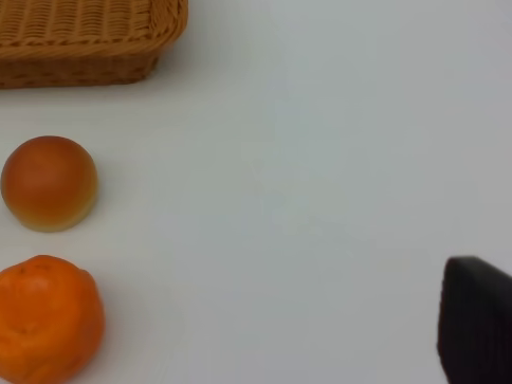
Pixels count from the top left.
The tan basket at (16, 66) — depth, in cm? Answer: The tan basket at (16, 66) sits about 50.7 centimeters away.
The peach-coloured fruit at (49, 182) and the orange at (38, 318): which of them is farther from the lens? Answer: The peach-coloured fruit is the farther one.
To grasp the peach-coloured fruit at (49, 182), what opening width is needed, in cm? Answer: About 6.5 centimeters, judging by the image.
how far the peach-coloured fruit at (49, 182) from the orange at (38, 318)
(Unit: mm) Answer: It's about 101 millimeters.
